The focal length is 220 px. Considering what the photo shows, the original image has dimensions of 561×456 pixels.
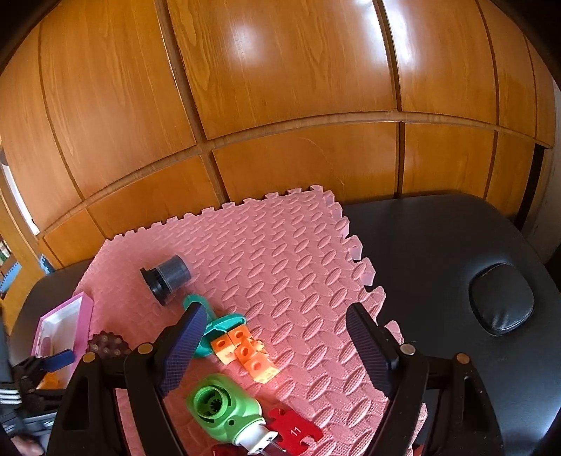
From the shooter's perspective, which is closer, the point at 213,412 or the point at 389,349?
the point at 389,349

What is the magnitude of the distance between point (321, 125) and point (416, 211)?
0.239 m

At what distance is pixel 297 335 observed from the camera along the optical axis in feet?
0.660

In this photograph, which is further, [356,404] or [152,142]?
[152,142]

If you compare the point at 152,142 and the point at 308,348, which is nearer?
the point at 308,348

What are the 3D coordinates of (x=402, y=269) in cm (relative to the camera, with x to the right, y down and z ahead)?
(17.0, 3.3, 25.3)

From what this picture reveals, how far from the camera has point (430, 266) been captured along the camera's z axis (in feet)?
0.816

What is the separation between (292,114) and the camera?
328 mm

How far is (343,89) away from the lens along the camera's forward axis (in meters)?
0.296

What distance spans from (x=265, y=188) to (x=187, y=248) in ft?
0.628

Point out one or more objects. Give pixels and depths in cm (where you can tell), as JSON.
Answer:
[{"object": "teal cup", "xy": [217, 326], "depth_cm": 19.0}, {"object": "black padded table", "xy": [455, 253], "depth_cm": 25.3}, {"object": "raised cushion", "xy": [501, 301]}, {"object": "green round toy", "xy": [220, 410], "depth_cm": 11.9}]

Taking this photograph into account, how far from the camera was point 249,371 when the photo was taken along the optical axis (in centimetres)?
16.0

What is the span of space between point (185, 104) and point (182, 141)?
0.073 m

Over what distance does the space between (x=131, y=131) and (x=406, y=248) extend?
0.534m

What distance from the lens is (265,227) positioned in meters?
0.346

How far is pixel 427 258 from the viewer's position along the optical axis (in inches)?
10.21

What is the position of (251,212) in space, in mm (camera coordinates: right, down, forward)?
(-43, -59, 387)

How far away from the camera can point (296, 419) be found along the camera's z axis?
0.125 m
